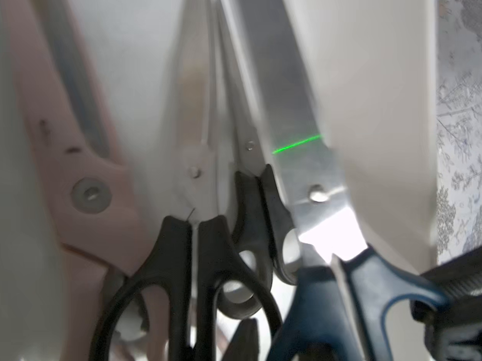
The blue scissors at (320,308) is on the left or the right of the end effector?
Right
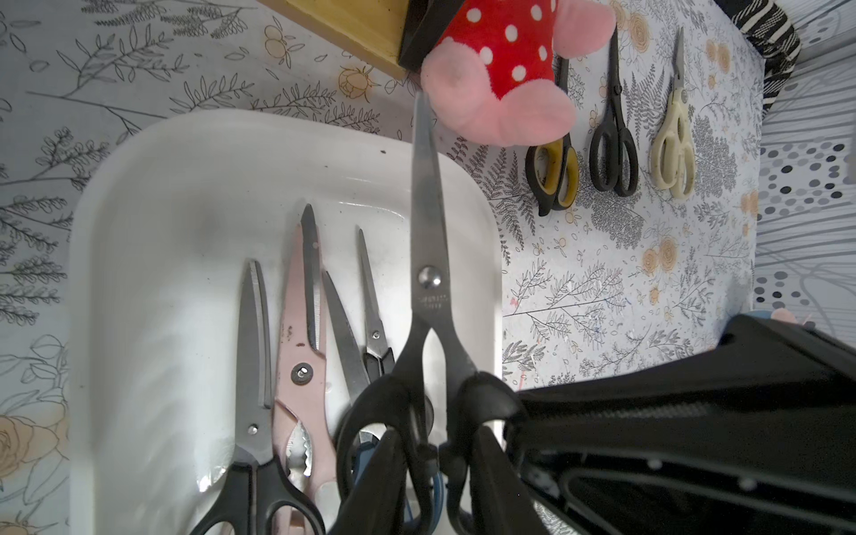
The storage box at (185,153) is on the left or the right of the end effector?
Left
